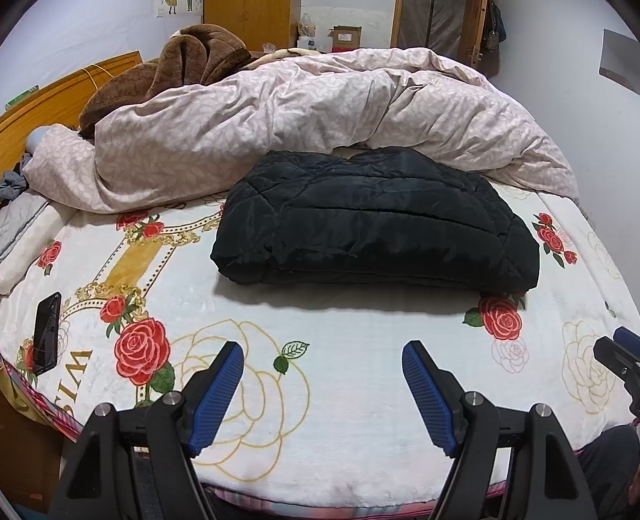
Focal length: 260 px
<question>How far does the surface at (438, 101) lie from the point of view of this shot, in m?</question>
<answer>0.538 meters</answer>
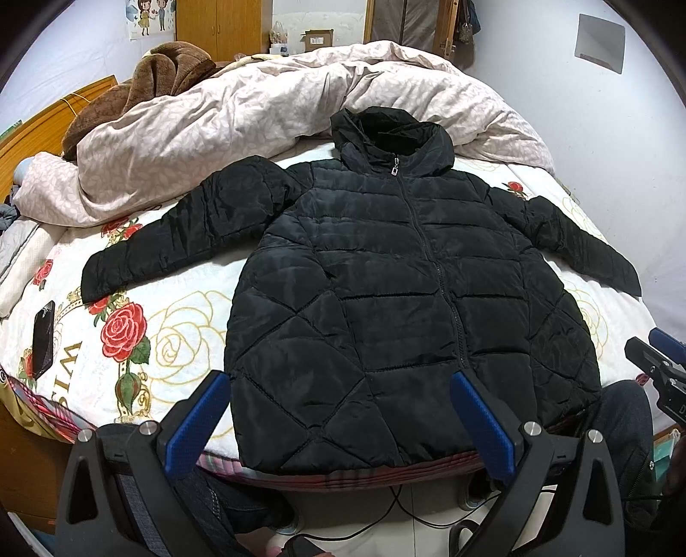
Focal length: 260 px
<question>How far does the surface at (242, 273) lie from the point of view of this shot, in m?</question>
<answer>0.292 meters</answer>
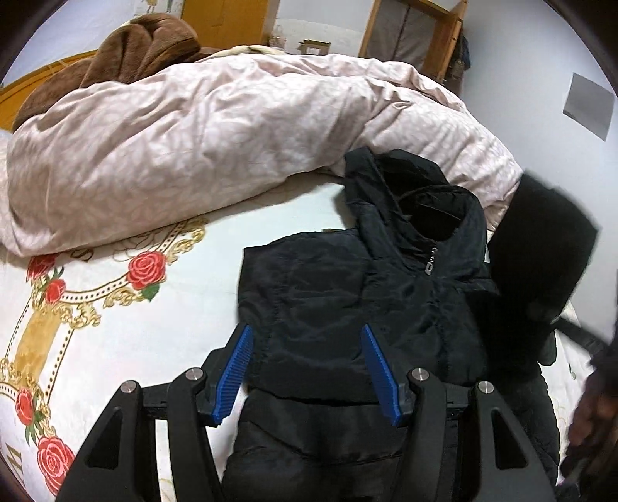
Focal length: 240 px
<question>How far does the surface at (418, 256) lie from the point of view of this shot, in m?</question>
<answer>0.314 meters</answer>
